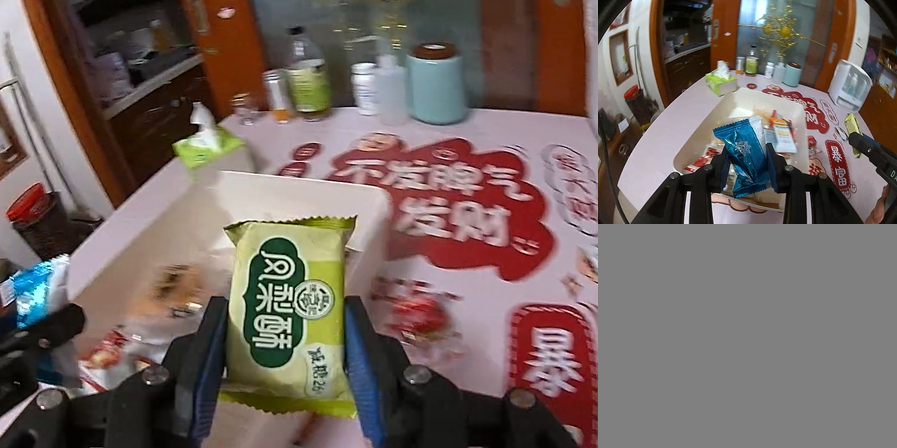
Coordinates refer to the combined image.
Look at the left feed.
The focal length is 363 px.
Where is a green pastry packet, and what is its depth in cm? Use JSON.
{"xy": [289, 313], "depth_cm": 10.4}
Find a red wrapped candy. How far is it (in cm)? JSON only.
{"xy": [419, 316], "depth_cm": 25.4}
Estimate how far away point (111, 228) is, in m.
0.512
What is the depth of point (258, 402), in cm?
9.5
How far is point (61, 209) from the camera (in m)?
1.155
